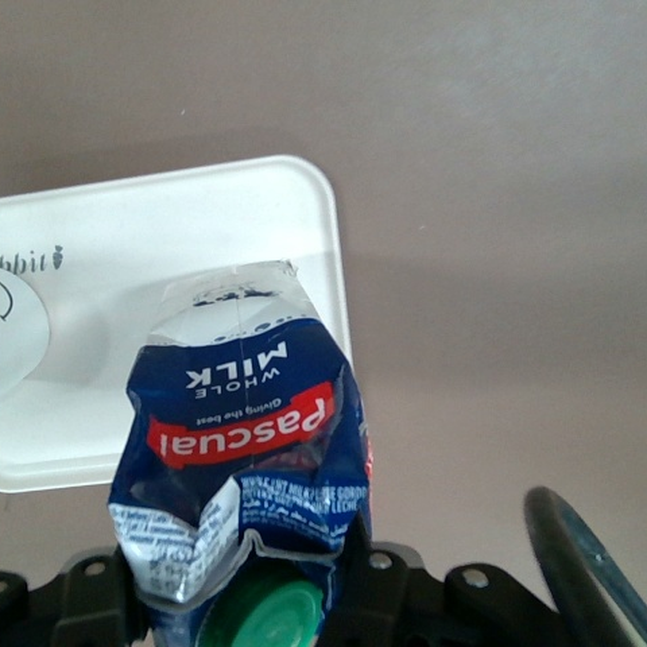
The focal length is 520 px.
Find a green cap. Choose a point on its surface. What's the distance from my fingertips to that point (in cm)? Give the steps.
Where the fingertips would meet: pixel (250, 515), depth ≈ 16.4 cm
Green cap: pixel (282, 615), depth ≈ 11.4 cm
Ahead = object depth − fingertip depth = 11.4 − 16.4 = -5.0 cm
Right of the fingertips ≈ 1.0 cm
Down from the fingertips ≈ 0.4 cm
Total distance = √(ahead² + right² + down²) = √((-5.0)² + 1.0² + 0.4²) = 5.1 cm
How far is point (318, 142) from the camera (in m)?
0.337
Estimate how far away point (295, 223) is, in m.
0.346
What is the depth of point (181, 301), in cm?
20.7
